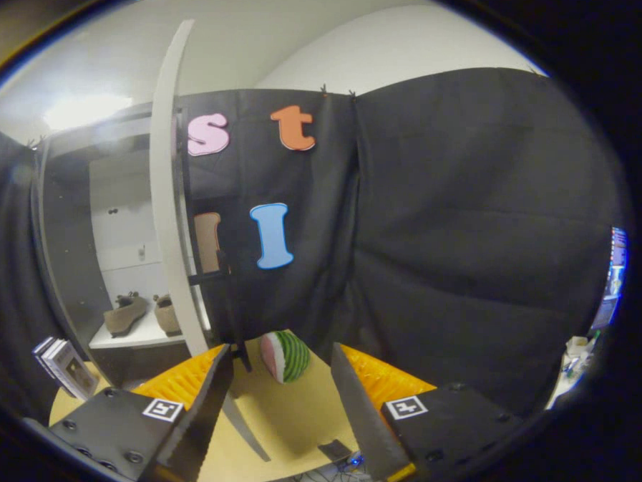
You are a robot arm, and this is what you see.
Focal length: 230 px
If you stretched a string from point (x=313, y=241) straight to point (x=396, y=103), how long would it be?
roughly 791 millimeters
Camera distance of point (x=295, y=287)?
It's about 1021 millimeters away.
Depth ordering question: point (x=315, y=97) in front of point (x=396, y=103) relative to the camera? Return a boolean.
false
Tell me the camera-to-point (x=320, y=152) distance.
About 980 millimeters from the camera.
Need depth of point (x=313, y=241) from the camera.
Around 1016 millimeters.
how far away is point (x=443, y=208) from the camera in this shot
Maybe 716 millimeters.
